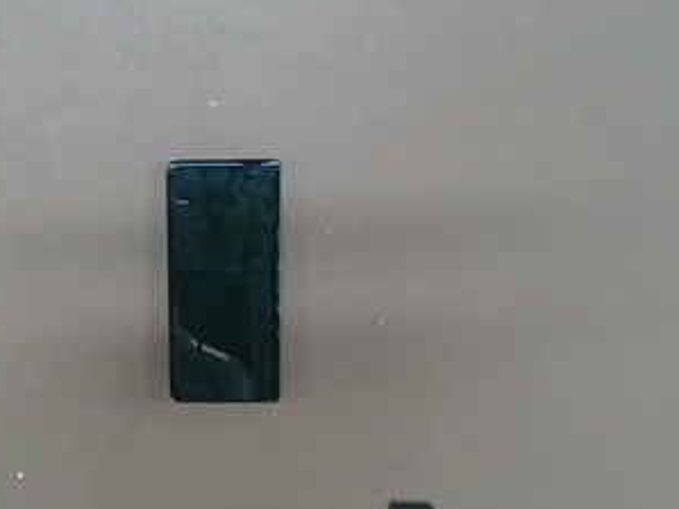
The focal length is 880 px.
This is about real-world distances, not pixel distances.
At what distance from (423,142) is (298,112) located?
81 mm

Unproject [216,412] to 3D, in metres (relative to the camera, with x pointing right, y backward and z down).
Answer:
(-0.082, -0.581, 0.104)

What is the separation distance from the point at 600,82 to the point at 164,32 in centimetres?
27.5

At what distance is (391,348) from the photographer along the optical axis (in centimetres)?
59.1

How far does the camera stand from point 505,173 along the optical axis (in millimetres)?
579

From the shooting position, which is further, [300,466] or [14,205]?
[300,466]

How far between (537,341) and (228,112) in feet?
0.822

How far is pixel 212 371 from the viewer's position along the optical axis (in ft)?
1.860

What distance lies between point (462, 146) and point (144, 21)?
215mm

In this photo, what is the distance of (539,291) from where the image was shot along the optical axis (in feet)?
1.961

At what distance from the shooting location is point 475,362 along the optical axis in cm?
60.1

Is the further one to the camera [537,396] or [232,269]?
[537,396]

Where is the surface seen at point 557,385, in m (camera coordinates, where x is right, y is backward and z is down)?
(0.140, -0.612, 0.084)

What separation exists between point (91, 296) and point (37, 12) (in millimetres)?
183

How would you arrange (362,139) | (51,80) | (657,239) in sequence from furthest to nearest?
(657,239), (362,139), (51,80)

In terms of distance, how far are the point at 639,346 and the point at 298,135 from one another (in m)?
0.263

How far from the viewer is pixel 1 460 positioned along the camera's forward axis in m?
0.565

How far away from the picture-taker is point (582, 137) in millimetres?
582

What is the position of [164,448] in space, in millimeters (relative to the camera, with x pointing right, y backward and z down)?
(-116, -581, 129)

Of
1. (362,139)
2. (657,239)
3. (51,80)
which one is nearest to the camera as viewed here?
(51,80)

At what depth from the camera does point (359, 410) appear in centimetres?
59.6

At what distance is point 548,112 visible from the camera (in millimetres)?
576

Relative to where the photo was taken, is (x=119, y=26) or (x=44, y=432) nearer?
(x=119, y=26)
